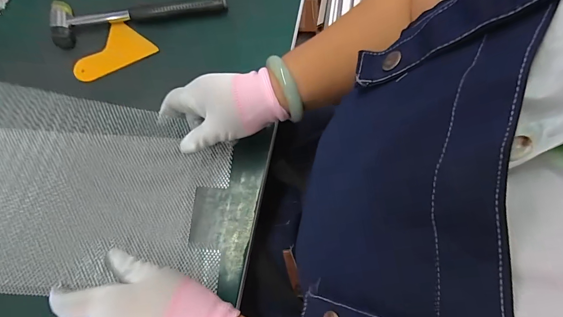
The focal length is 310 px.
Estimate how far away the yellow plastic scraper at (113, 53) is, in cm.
43.3
